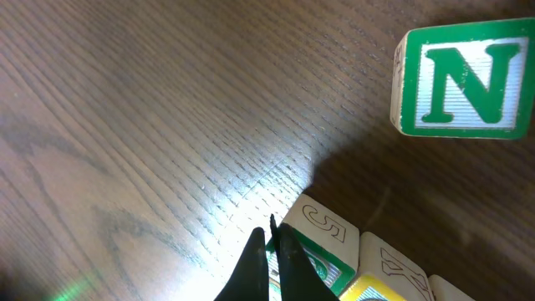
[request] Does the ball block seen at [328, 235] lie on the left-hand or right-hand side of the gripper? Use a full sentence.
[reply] To reach the ball block seen at [328, 235], the hand has to go right.
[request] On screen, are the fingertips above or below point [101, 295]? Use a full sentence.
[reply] The fingertips appear above point [101, 295] in the picture.
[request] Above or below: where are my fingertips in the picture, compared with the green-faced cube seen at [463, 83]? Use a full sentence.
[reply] In the picture, the fingertips are below the green-faced cube seen at [463, 83].
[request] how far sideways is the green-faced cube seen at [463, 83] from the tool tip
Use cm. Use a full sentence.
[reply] The lateral offset of the green-faced cube seen at [463, 83] from the gripper fingertips is 5.1 cm to the right.
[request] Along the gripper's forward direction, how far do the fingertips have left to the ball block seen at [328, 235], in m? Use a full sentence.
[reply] The along-axis distance from the fingertips to the ball block seen at [328, 235] works out to 0.005 m.
